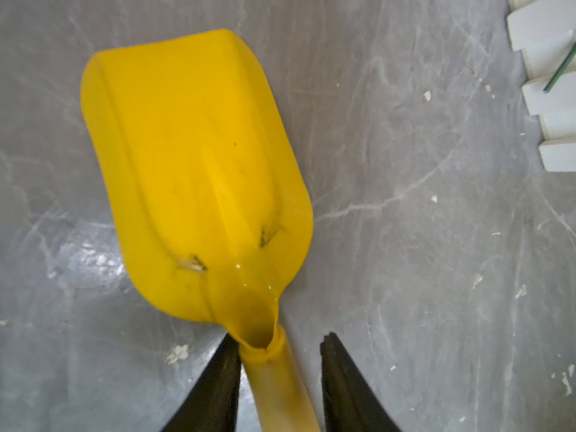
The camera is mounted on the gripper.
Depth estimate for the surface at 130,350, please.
9.4 centimetres from the camera.
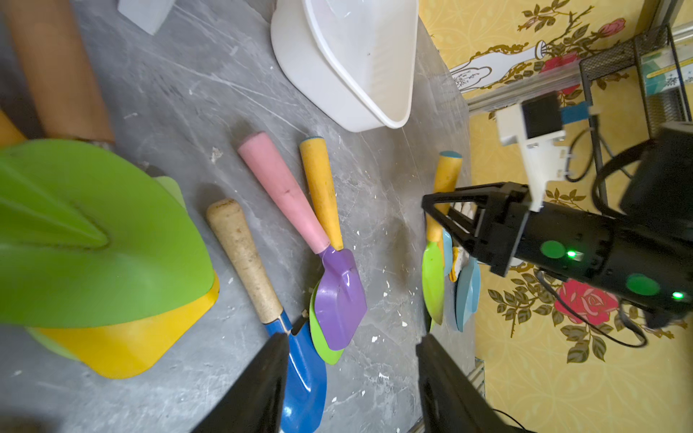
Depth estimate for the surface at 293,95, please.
23.7 centimetres from the camera.
